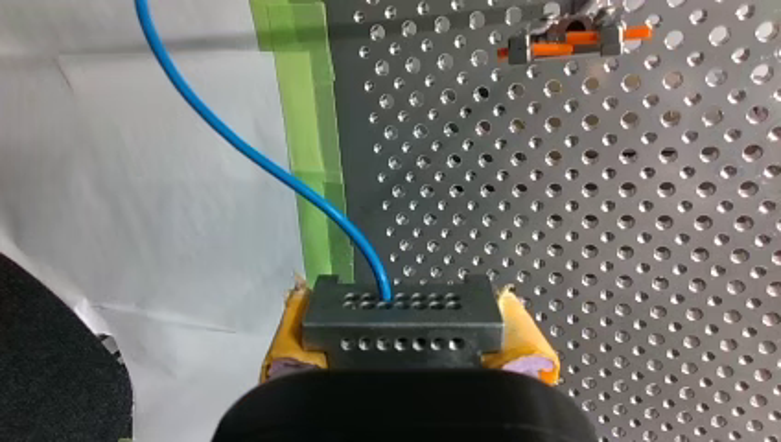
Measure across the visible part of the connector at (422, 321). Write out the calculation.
Physical span ~ 4.1 cm
Edge pixels: (303, 321), (501, 321)
Apparent span = 501 - 303 = 198 px
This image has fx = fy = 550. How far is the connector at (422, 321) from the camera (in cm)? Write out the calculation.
Distance from the camera = focal length * physical span / apparent span = 550 * 4.1 / 198 = 11.4 cm
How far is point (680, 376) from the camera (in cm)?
35.9
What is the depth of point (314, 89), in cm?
36.2
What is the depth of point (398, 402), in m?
0.08
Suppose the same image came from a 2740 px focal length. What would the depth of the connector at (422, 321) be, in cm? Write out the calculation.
Distance from the camera = focal length * physical span / apparent span = 2740 * 4.1 / 198 = 56.7 cm
